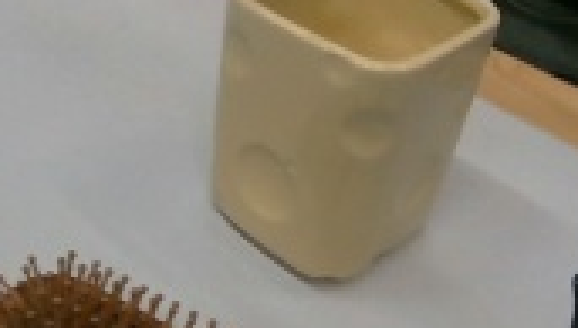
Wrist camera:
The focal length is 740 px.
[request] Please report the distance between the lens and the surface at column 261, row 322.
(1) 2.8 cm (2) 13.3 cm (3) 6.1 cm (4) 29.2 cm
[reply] 4
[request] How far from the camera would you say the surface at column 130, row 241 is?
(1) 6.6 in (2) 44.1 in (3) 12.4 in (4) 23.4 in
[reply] 3
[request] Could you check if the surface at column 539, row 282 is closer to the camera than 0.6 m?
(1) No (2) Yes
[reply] 2
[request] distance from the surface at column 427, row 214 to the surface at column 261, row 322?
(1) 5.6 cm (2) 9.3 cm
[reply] 2
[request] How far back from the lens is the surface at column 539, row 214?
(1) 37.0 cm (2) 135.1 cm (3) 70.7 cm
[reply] 1
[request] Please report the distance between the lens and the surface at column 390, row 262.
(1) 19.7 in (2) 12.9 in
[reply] 2
